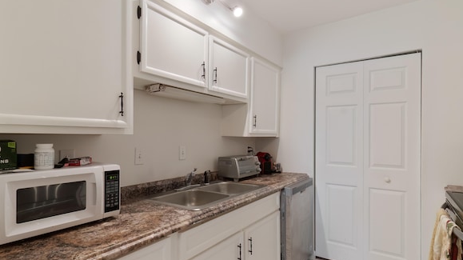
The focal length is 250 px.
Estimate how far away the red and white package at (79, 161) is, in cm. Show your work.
Edges: (67, 163), (92, 160)
Physical size ~ 11.2 cm
Size in pixels = sqrt((92 - 67)**2 + (163 - 160)**2) = 25 px
Distance from the camera = focal length * physical size / size in pixels = 250 * 11.2 / 25 = 112.0 cm
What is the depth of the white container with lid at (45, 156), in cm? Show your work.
Edges: (44, 143), (44, 170)
Physical size ~ 10.7 cm
Size in pixels = 170 - 143 = 27 px
Distance from the camera = focal length * physical size / size in pixels = 250 * 10.7 / 27 = 99.1 cm
